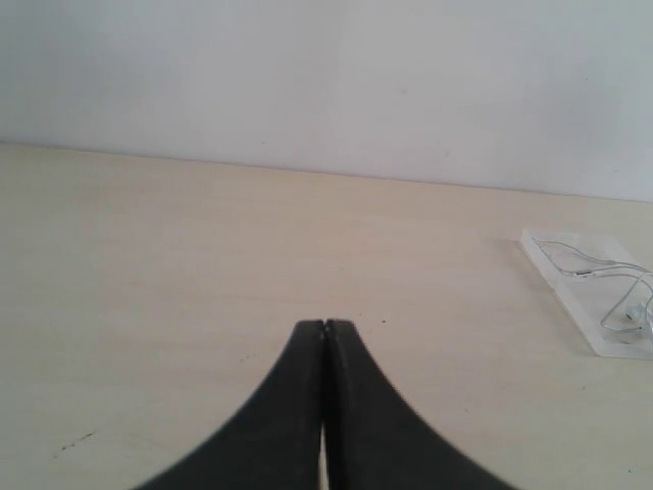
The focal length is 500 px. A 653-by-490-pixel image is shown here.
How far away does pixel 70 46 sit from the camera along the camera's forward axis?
1.985ft

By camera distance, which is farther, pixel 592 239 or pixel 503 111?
pixel 503 111

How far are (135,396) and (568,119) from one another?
2.077 feet

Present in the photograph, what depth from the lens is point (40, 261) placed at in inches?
17.88

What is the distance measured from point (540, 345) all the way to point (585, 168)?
0.395 metres

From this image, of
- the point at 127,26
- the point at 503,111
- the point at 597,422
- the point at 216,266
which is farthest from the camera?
the point at 503,111

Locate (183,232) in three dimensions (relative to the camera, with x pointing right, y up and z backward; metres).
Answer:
(-0.148, -0.010, -0.526)

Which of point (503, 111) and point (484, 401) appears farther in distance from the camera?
point (503, 111)

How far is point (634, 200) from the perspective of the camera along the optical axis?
0.761m

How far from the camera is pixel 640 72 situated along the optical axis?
661mm

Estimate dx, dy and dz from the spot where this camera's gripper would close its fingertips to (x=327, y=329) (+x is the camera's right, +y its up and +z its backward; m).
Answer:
(-0.001, 0.008, 0.009)

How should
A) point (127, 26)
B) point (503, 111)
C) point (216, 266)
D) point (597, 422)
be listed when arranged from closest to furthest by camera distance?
point (597, 422) → point (216, 266) → point (127, 26) → point (503, 111)

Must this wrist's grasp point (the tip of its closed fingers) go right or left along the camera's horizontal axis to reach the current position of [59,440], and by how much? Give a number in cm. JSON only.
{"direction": "left", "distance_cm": 16.1}

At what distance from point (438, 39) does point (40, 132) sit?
1.715ft

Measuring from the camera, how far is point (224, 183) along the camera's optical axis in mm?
639

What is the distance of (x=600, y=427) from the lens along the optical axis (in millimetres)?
368

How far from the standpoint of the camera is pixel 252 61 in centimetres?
62.6

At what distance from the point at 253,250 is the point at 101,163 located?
270 mm

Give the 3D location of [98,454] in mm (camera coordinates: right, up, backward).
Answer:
(-134, -138, -301)

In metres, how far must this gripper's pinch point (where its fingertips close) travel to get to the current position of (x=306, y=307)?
0.328

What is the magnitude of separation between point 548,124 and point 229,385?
56.1 centimetres

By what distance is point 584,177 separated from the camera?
74.0 centimetres

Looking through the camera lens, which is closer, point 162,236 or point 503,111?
point 162,236

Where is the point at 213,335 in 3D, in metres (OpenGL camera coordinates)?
(-0.088, -0.090, -0.399)

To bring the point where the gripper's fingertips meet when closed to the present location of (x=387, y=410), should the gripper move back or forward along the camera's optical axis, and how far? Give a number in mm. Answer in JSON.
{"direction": "back", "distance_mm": 41}

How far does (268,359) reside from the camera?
38.4 cm

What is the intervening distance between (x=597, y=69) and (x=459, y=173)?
0.213 metres
